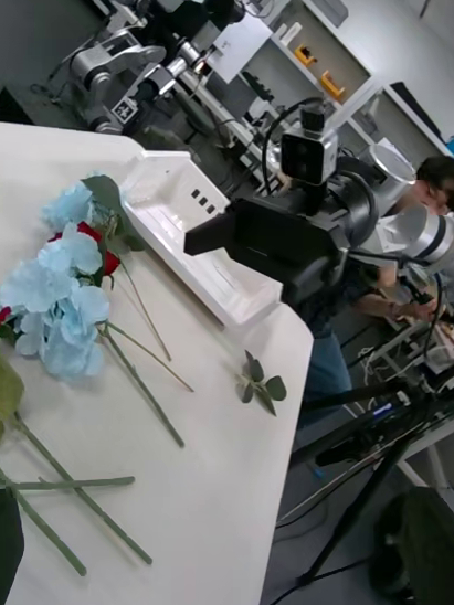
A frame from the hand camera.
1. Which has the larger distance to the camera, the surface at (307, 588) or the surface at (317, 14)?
surface at (317, 14)
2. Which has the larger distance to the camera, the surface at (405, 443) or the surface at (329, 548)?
surface at (329, 548)
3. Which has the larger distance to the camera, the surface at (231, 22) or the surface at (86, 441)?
surface at (231, 22)
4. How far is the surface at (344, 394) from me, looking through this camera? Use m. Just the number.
1.58
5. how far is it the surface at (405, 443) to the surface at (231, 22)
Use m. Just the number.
1.97
